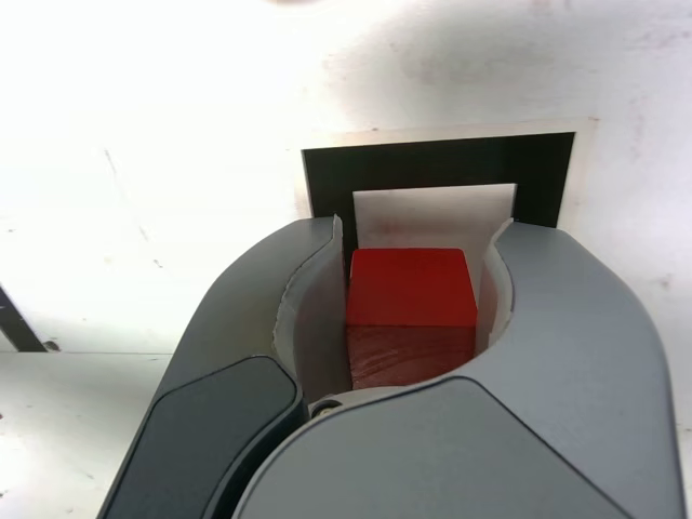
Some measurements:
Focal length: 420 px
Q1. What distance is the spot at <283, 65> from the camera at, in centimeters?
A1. About 14.3cm from the camera.

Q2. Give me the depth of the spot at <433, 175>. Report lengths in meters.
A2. Roughly 0.160m from the viewpoint.

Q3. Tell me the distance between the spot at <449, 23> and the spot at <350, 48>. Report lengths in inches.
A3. Close to 1.2in.

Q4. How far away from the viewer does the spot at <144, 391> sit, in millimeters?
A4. It's 256mm away.

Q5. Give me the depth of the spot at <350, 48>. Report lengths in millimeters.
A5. I'd say 138mm.

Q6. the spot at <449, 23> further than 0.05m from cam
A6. Yes

